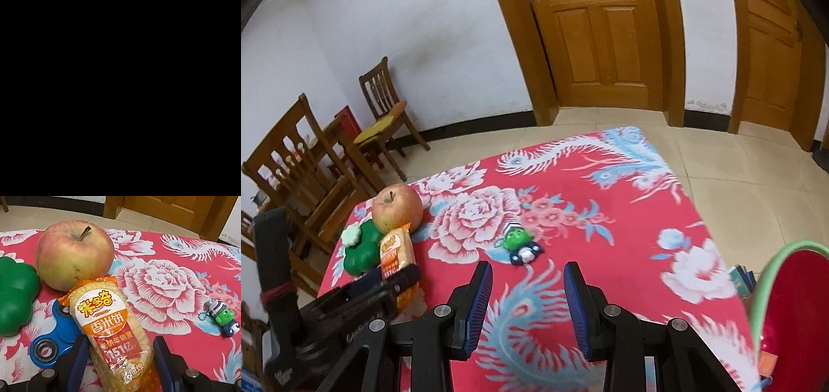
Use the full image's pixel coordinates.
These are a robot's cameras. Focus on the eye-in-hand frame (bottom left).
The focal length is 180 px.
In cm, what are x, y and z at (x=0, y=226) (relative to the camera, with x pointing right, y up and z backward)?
(-102.9, 57.5, -118.6)

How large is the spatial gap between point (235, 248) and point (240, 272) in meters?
0.086

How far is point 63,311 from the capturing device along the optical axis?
153mm

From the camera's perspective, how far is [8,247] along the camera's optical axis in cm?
20.8

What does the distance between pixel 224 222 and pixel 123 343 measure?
146.4cm

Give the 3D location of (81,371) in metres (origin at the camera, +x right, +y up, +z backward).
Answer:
(-0.023, -0.045, -0.094)

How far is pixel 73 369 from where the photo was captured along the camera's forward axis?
8.3cm

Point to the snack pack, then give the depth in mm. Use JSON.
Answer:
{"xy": [114, 333], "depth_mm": 112}

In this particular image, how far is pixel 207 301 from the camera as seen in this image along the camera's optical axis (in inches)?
7.75

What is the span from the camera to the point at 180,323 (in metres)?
0.171

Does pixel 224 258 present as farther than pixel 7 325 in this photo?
Yes

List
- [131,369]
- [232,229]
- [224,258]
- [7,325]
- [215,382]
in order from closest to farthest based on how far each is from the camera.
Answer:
1. [215,382]
2. [131,369]
3. [7,325]
4. [224,258]
5. [232,229]

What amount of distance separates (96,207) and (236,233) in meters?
1.199

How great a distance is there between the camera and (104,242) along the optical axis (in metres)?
0.147

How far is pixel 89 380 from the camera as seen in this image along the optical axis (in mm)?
125

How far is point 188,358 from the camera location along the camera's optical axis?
0.481 ft

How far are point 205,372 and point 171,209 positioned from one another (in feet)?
5.224

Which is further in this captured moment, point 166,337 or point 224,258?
point 224,258
